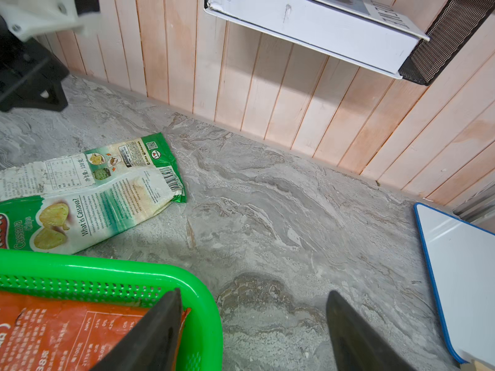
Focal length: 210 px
Best lateral move for the gripper to clear the CHIPS bag at (55, 205): right.
In image terms, the vertical direction the bright green basket at (70, 277) must move to reach the CHIPS bag at (55, 205) is up.
Best lateral move for the gripper to line up with the bright green basket at (70, 277): left.
the bright green basket at (70, 277) is the destination; in depth from the camera, the CHIPS bag at (55, 205) goes closer
